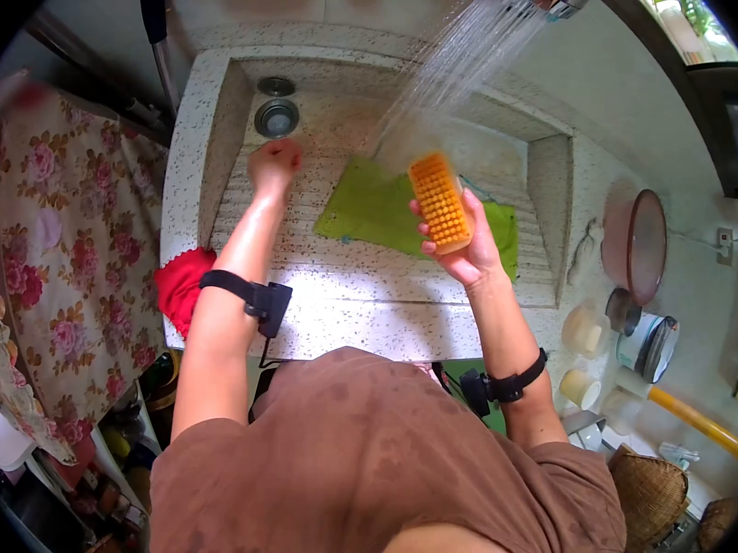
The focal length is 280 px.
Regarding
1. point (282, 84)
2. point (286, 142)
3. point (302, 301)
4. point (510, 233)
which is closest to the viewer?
point (286, 142)

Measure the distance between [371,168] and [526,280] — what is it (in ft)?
1.45

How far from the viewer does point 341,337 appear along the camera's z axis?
1.582 ft

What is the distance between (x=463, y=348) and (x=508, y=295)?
236 millimetres

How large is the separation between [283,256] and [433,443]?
39.5 centimetres

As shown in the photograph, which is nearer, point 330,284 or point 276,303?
point 276,303

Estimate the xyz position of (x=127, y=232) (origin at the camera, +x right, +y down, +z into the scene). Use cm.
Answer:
(-49.1, -9.2, 41.5)

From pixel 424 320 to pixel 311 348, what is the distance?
0.21 m

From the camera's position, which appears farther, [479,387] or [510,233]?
[510,233]

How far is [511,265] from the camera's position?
0.59 metres

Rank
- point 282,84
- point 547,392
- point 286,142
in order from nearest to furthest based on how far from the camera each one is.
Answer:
point 547,392 < point 286,142 < point 282,84

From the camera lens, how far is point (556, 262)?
600 mm

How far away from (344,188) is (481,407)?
48.9 centimetres

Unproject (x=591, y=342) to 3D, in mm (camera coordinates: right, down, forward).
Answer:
(534, 157, 512)

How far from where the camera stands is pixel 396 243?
55.2cm

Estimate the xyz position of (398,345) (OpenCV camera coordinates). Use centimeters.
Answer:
(5.5, 12.6, 50.6)

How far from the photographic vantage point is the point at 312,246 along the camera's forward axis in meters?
0.52

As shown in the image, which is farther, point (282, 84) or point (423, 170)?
point (282, 84)

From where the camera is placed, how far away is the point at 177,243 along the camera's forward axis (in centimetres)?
39.9

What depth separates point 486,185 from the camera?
676 mm

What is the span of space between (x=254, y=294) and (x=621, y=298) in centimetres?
88.5

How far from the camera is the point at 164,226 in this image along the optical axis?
39.0 cm

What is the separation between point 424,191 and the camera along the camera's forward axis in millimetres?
336
